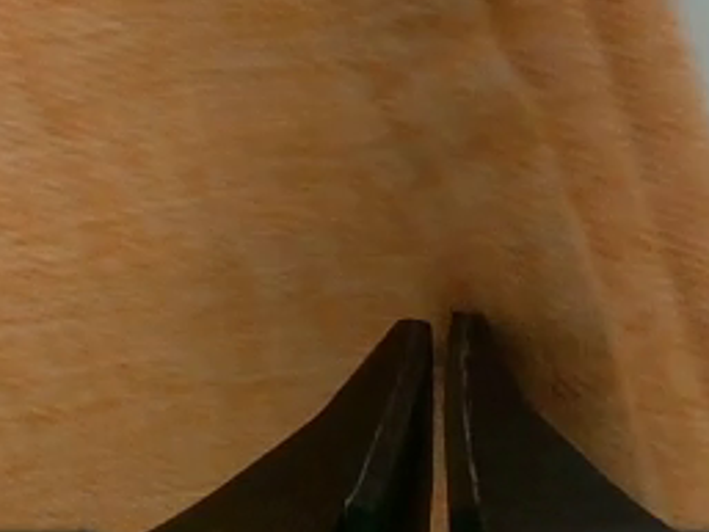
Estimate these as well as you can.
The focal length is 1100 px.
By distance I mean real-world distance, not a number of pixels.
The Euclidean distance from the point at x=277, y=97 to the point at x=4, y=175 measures 41 mm.
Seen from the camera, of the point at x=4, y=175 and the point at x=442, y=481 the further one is the point at x=4, y=175.
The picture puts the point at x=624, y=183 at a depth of 139 mm.
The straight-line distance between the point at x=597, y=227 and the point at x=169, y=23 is 62 mm.
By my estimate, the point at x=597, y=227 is 141 mm from the camera.
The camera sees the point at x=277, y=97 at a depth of 144 mm.
